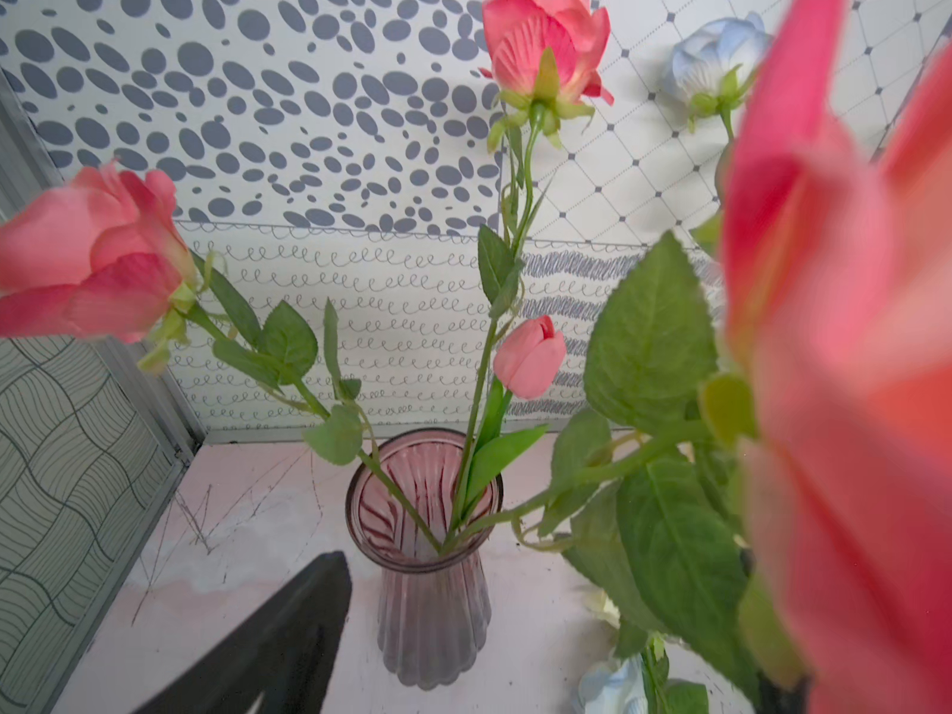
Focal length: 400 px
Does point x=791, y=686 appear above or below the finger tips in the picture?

Below.

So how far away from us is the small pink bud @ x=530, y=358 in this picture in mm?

225 millimeters.

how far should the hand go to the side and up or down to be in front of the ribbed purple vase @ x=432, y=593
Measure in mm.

71 millimeters to the left, 176 millimeters down.

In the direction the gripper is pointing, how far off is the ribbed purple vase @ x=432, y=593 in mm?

111 millimeters.

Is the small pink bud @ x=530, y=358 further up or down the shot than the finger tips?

Up.

